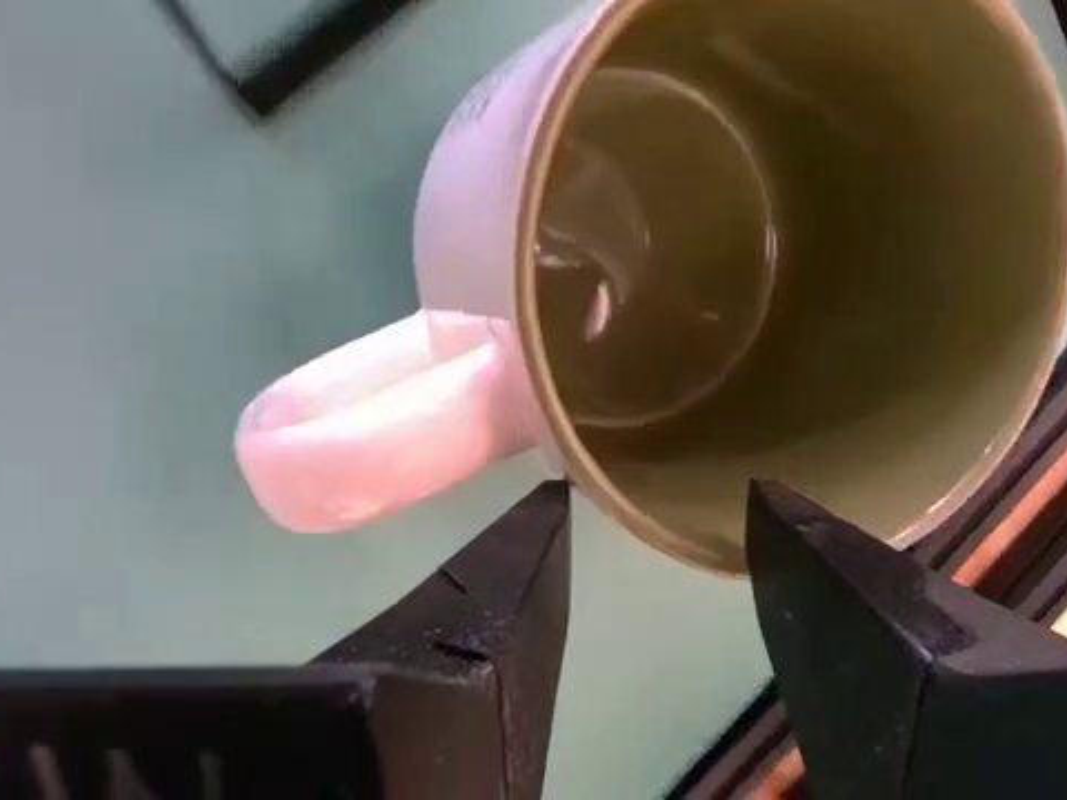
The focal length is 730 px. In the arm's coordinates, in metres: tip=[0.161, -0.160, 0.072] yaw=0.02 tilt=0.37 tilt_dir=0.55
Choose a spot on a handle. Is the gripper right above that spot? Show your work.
Handle: pixel (385, 421)
Where the gripper would land: (680, 525)
Error right in the image ≈ -0.042 m
Error up in the image ≈ 0.018 m
Image right, in the arm's axes = (cos(yaw), sin(yaw)) = (cos(0.02), sin(0.02)) = (1.000, 0.020)
Image up, in the arm's axes = (-sin(yaw), cos(yaw)) = (-0.020, 1.000)
Move = error right × image right + error up × image up = -0.042 × (1.000, 0.020) + 0.018 × (-0.020, 1.000) = (-0.042, 0.017) m
Goal = tip + move = (0.161, -0.160) + (-0.042, 0.017) = (0.119, -0.143) m
Distance to move = √((-0.042)² + 0.017²) = 0.045 m
Lined up (within 0.02 m)? 0.045 ≥ 0.02, so no
